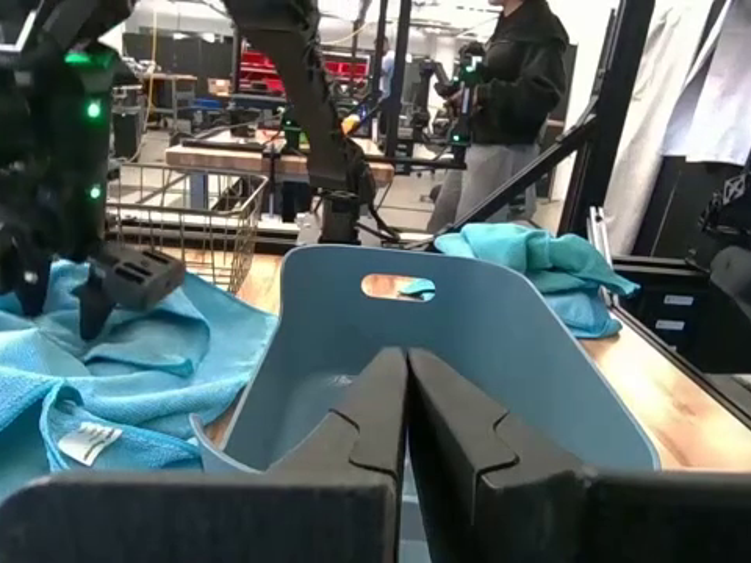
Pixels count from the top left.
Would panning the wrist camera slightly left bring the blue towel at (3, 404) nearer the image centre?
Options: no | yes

yes

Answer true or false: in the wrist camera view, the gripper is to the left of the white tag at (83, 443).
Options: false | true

false

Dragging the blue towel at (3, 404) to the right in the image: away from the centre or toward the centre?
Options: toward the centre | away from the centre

toward the centre

